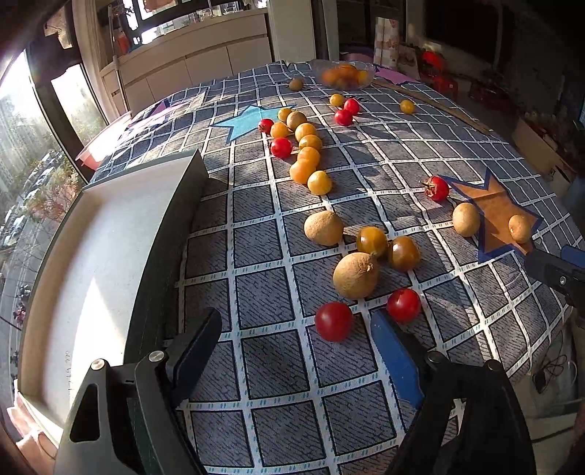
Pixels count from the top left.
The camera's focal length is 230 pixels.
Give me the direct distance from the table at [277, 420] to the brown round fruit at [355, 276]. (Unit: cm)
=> Approximately 9.0 cm.
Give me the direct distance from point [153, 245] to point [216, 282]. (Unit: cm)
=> Approximately 5.0 cm.
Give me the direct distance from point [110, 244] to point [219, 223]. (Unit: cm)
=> Approximately 12.9 cm.
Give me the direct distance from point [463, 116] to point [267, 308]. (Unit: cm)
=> Approximately 44.7 cm.
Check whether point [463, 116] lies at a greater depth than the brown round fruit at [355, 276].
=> Yes.
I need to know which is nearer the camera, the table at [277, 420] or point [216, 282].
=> The table at [277, 420] is closest.
